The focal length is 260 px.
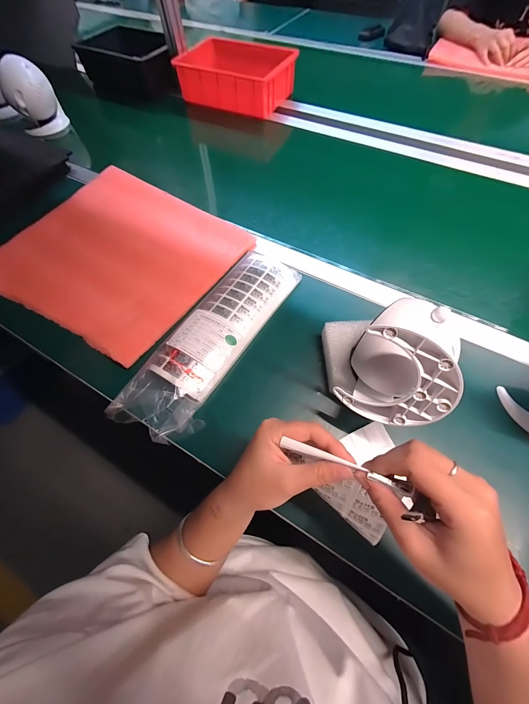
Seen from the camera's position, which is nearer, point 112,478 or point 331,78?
point 331,78

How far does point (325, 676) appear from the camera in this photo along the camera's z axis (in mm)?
208

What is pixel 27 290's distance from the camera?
17.48 inches

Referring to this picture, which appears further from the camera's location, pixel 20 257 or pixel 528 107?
pixel 528 107

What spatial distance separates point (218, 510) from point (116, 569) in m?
0.116

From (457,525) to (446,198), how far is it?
75.9 centimetres

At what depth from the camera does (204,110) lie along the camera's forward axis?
79.4cm

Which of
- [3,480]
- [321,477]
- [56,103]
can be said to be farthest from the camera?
[3,480]

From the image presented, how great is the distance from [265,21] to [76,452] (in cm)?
246.8

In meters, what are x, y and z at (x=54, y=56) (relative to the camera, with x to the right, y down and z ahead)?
(-0.650, -0.917, 0.835)

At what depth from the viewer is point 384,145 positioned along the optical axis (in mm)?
679

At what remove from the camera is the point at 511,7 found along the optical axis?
2.803 feet

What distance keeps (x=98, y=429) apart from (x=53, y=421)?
21.4cm

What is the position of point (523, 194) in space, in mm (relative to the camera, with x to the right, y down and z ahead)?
(553, -335, 564)

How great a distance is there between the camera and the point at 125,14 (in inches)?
50.72

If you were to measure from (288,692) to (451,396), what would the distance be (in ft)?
0.847

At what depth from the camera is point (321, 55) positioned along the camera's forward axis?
101.2cm

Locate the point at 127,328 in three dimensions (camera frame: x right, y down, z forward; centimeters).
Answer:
(-21.0, -3.5, 40.8)

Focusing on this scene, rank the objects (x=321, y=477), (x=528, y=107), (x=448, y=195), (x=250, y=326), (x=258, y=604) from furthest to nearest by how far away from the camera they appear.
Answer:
(x=528, y=107) > (x=448, y=195) > (x=250, y=326) > (x=258, y=604) > (x=321, y=477)

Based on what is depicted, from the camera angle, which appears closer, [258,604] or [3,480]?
[258,604]

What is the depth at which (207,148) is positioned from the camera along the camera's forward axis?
3.178ft

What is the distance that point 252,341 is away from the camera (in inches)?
16.05

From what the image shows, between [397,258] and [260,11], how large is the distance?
6.215 ft
